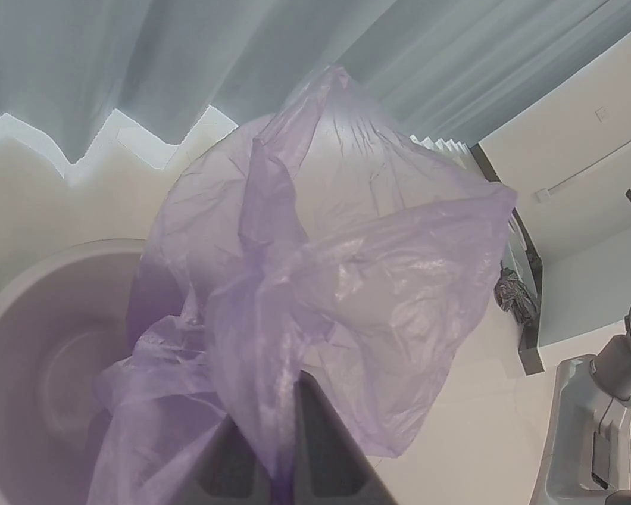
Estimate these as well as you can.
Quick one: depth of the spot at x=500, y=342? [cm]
The spot at x=500, y=342 has a depth from the camera of 119.0 centimeters.

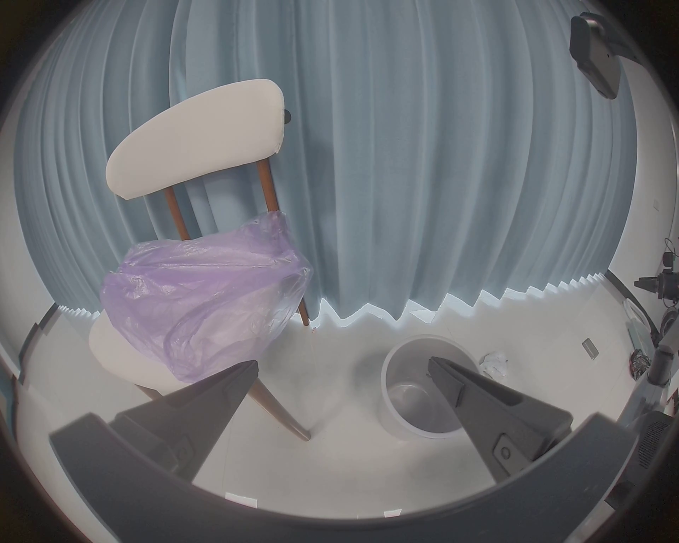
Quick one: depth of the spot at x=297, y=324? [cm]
The spot at x=297, y=324 has a depth from the camera of 74.5 centimeters.

